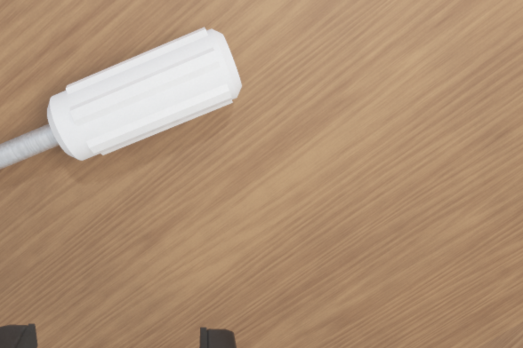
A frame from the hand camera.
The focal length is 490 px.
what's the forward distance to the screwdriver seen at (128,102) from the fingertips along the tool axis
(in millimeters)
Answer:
about 79 mm
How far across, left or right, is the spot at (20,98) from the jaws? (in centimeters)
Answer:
5.1 cm left
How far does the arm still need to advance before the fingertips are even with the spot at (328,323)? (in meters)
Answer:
about 0.109 m
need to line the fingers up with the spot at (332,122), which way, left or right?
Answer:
right
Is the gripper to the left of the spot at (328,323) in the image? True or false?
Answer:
true
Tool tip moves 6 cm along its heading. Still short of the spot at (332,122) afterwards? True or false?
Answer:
true
